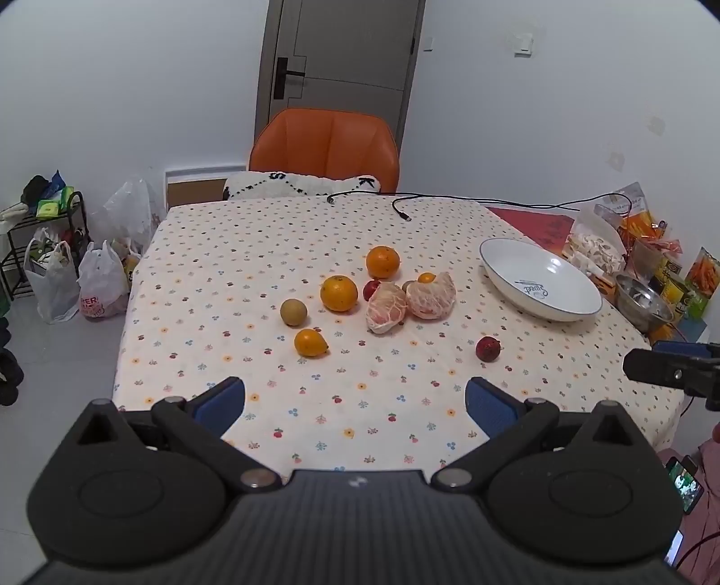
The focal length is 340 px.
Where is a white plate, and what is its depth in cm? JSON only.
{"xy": [536, 281], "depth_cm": 48.1}
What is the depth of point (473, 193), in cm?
143.8
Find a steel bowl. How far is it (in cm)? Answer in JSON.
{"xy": [628, 301], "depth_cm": 41.8}
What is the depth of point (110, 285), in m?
1.157
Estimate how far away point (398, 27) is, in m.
1.448
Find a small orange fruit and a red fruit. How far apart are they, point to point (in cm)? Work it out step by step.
Small orange fruit: pixel (383, 261), depth ≈ 40.8 cm
Red fruit: pixel (488, 346), depth ≈ 31.8 cm
Offset in the image plane ≈ 13.8 cm
Depth offset = 40.8 − 31.8 = 9.0 cm
Distance = √(offset in the image plane² + depth offset²) = √(13.8² + 9.0²) = 16.5 cm
